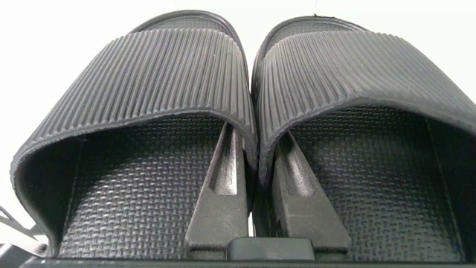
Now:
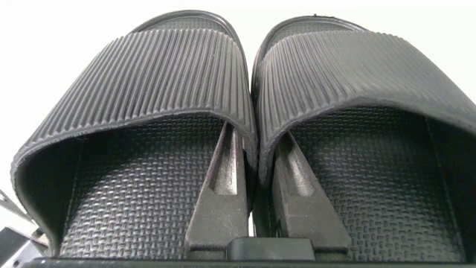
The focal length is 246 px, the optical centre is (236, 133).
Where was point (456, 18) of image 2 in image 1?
[434, 35]
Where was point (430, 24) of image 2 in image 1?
[411, 40]
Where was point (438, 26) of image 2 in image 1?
[419, 42]
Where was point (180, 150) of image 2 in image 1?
moved
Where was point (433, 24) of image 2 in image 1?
[414, 41]
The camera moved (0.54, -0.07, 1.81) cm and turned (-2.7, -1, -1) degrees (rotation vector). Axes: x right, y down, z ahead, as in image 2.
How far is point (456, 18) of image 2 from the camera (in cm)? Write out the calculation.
In image 1: (434, 35)
Lens distortion: small
Corrected for the turn = (434, 35) rotated by (2.7, 1, 1) degrees = (447, 23)
Shift in x = 447 - 456 = -9 px, too small to triangulate
Depth by eye ~ 32.3 cm
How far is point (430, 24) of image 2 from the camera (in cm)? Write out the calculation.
In image 1: (411, 40)
Lens distortion: small
Corrected for the turn = (411, 40) rotated by (2.7, 1, 1) degrees = (423, 28)
Shift in x = 423 - 430 = -7 px, too small to triangulate
Depth by eye ~ 32.5 cm
